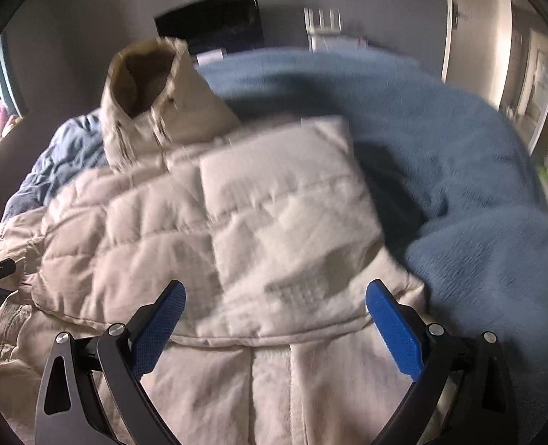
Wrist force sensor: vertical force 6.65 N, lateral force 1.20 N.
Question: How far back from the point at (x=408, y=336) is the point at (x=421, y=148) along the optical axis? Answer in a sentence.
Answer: The point at (x=421, y=148) is farther by 183 millimeters.

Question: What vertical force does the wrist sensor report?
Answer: 6.65 N

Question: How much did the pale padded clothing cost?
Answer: I can't tell its price from the photo.

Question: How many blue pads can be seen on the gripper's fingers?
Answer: There are two blue pads.

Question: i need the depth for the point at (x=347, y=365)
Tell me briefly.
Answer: Somewhere near 112 millimeters.

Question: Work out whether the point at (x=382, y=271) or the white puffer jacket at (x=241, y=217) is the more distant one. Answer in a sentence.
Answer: I think the white puffer jacket at (x=241, y=217).

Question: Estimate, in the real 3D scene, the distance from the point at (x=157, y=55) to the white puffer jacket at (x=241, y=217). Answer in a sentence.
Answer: It comes to 419 millimeters.

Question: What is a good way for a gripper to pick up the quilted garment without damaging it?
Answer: Pinch a fold gently, lift slowly

